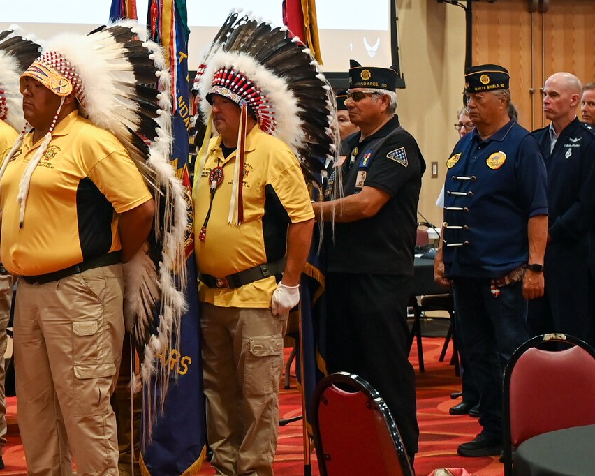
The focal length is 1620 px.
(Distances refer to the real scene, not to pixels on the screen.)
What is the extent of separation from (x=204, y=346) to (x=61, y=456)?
0.82 m

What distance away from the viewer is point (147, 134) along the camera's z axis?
220 inches

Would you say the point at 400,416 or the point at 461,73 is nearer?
the point at 400,416

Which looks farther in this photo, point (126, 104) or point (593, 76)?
point (593, 76)

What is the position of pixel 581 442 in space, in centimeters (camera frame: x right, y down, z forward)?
(68, 49, 390)

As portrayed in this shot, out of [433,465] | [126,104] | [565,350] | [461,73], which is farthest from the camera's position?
[461,73]

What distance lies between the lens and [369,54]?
10.5 metres

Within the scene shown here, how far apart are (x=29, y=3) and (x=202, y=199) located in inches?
137

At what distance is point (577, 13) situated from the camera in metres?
12.0

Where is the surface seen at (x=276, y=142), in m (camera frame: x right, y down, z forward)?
(-0.08, -0.35, 5.98)

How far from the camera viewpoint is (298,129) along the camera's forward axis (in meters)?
6.15

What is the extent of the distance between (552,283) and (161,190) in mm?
2597

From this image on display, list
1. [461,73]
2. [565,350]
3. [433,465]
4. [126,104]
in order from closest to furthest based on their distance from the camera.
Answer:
[565,350] → [126,104] → [433,465] → [461,73]

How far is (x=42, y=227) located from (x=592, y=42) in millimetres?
7577

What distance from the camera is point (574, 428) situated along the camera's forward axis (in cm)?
412

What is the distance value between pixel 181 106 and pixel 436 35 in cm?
476

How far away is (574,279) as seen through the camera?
7588 mm

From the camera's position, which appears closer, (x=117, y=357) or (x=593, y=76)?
(x=117, y=357)

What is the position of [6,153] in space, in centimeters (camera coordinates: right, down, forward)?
(-117, -34, 655)

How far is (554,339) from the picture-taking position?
178 inches

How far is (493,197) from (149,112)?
1.85 m

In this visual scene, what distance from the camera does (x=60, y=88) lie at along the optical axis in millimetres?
5385

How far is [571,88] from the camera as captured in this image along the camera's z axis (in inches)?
301
